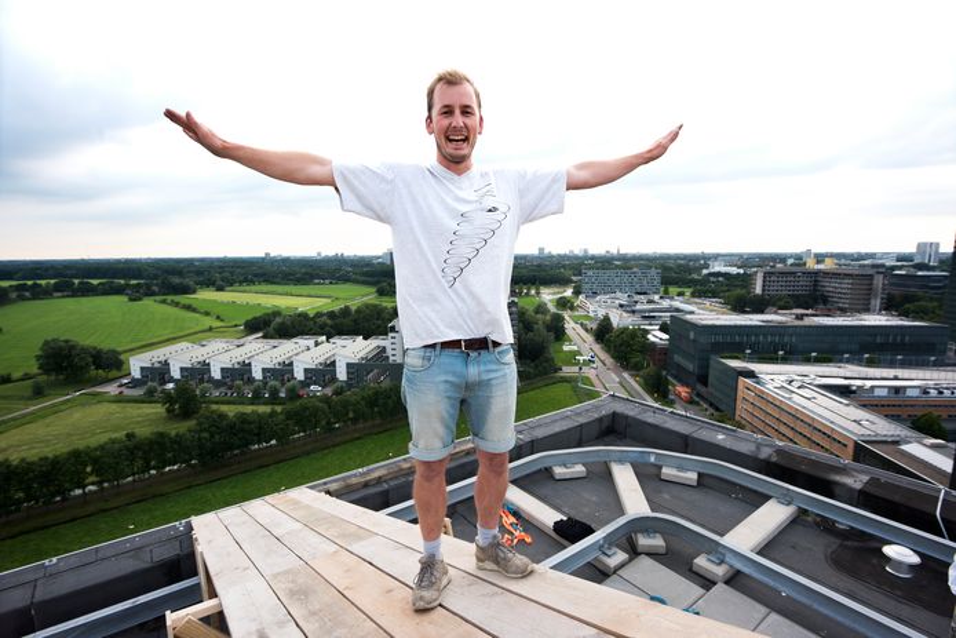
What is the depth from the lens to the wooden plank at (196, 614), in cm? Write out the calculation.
Opposite edges: (165, 624), (219, 600)
Actual size parallel to the image plane ≈ 33.0 cm
Size in the image = sqrt((219 - 165)^2 + (624 - 600)^2) = 59 px
Focal length ≈ 450 px
Depth = focal length * actual size / size in the image = 450 * 33.0 / 59 = 251.7 cm
